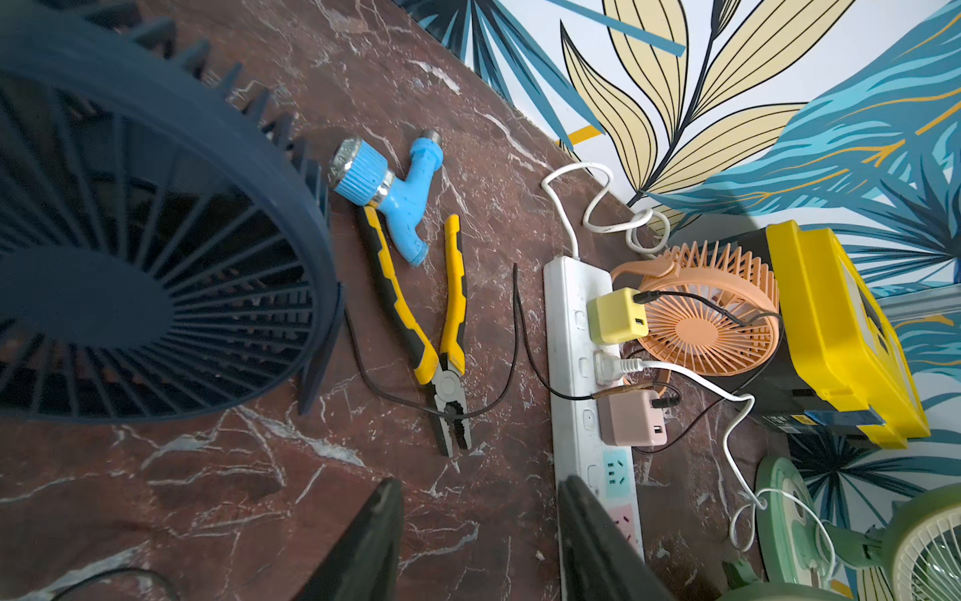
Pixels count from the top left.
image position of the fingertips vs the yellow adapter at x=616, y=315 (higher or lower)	lower
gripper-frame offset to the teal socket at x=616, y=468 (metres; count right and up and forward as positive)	+0.12, -0.18, +0.14
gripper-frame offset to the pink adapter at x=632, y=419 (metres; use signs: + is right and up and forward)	+0.13, -0.12, +0.14
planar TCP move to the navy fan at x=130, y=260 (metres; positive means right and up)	-0.10, +0.05
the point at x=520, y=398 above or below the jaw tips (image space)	above
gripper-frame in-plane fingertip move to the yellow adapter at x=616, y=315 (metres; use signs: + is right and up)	+0.12, -0.06
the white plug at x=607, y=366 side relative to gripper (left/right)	right
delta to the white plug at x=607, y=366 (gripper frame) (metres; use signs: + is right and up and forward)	+0.12, -0.10, +0.19
